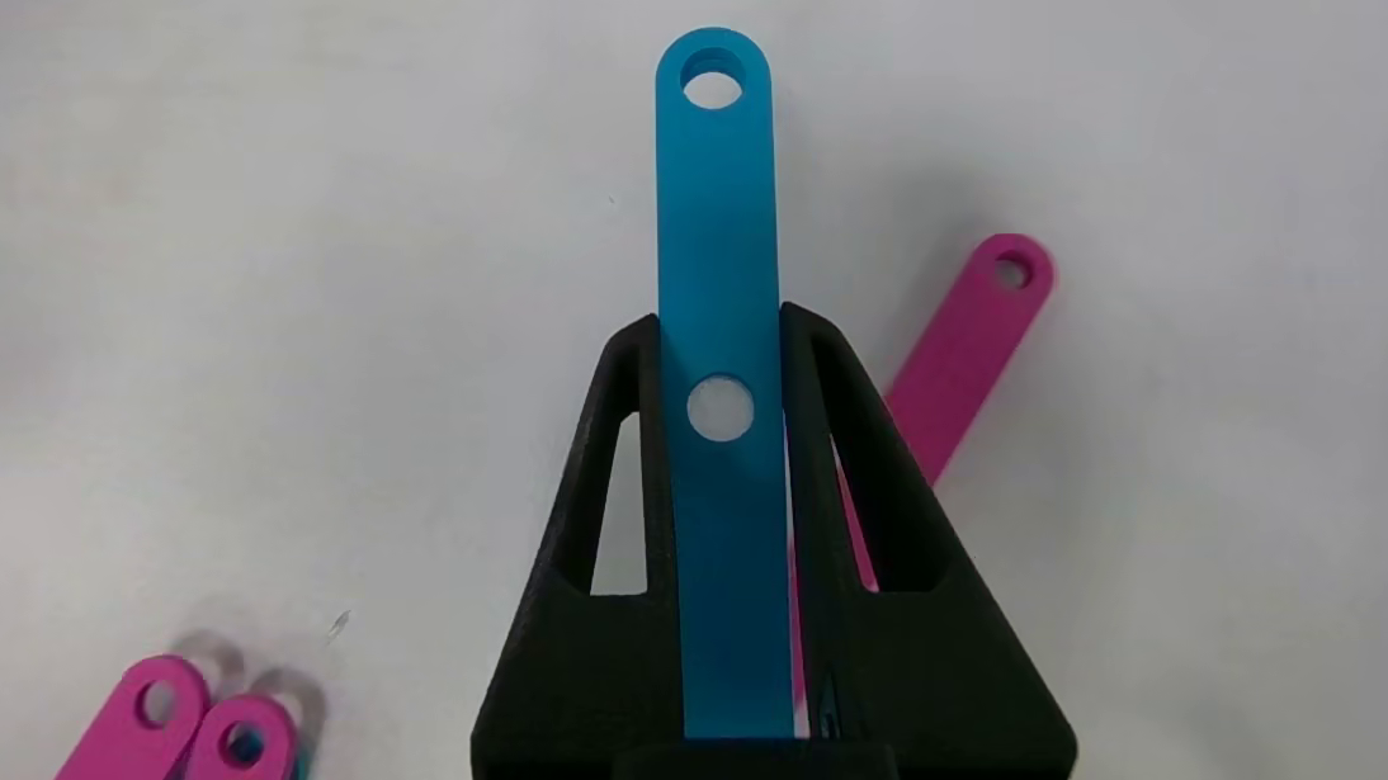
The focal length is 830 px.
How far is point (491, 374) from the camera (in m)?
0.184
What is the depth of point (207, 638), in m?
0.179
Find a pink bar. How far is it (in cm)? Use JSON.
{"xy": [117, 773], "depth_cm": 16.3}
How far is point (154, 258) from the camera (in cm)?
19.5
